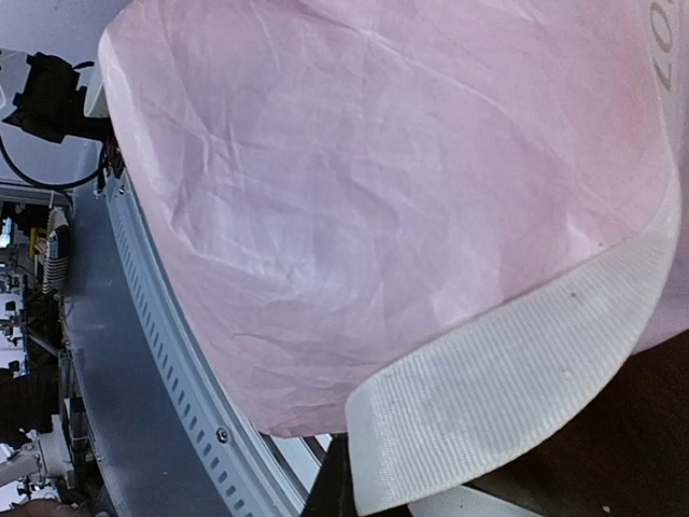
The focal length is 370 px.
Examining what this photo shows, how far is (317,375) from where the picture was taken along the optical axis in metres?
0.08

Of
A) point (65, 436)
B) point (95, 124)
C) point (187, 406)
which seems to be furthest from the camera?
point (65, 436)

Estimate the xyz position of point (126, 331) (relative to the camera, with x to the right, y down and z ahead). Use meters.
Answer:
(-0.224, 0.075, 0.315)

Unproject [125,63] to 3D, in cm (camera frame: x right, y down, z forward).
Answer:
(-4.8, -4.2, 6.1)

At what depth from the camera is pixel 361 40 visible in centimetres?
6.0

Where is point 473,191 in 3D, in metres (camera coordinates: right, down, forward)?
(0.021, -0.011, 0.060)

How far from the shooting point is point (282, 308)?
0.229 feet

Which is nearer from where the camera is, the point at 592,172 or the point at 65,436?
the point at 592,172

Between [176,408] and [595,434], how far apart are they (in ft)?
0.89

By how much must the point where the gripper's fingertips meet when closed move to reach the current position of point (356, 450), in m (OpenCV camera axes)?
(0.000, -0.015, -0.024)

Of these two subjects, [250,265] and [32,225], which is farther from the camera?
[32,225]

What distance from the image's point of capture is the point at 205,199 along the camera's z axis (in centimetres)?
6.8

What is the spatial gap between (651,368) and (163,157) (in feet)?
0.46

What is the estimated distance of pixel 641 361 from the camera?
0.08 metres

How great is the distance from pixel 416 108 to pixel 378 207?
19 mm

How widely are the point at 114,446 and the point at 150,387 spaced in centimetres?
22.0

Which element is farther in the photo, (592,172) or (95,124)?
(95,124)

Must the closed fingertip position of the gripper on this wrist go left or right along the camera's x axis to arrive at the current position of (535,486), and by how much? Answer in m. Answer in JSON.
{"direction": "right", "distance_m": 0.062}

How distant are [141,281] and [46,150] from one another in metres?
0.47

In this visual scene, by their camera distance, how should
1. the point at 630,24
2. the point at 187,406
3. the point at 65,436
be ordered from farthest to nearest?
1. the point at 65,436
2. the point at 187,406
3. the point at 630,24

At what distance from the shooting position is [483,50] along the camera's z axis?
0.06m

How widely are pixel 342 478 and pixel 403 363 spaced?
30 millimetres

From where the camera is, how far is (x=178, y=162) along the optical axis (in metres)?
0.07

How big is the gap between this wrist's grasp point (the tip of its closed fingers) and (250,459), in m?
0.13

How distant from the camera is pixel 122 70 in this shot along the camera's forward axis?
61 mm

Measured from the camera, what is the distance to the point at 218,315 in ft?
0.25

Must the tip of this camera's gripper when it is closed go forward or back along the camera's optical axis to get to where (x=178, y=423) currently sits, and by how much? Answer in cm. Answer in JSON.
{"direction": "forward", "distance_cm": 15.0}
